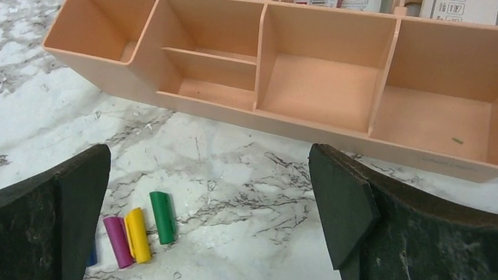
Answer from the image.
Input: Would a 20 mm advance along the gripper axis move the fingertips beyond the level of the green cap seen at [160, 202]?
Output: no
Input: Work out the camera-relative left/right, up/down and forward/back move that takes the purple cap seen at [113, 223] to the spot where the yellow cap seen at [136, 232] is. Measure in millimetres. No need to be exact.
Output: right: 20 mm, down: 4 mm, back: 8 mm
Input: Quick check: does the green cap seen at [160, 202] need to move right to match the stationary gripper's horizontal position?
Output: yes
